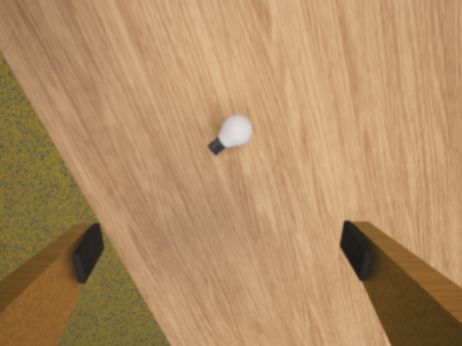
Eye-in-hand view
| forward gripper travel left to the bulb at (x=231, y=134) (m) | 0.18 |
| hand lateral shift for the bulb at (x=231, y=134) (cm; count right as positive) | 1 |
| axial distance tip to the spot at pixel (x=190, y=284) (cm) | 21 |
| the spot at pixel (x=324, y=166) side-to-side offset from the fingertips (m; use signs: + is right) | 0.11 |
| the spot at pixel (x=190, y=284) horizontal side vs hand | left |
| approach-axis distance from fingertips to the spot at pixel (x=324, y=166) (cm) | 21 |
